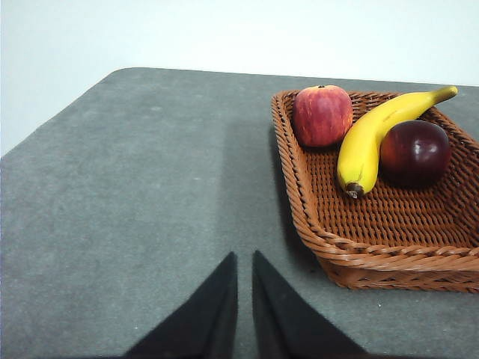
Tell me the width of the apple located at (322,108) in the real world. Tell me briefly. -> 7 centimeters wide.
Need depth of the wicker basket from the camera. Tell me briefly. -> Close to 29 centimeters.
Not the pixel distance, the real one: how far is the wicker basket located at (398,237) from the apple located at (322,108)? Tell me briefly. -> Straight line: 16 centimeters.
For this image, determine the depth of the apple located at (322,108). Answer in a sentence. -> I'd say 37 centimeters.
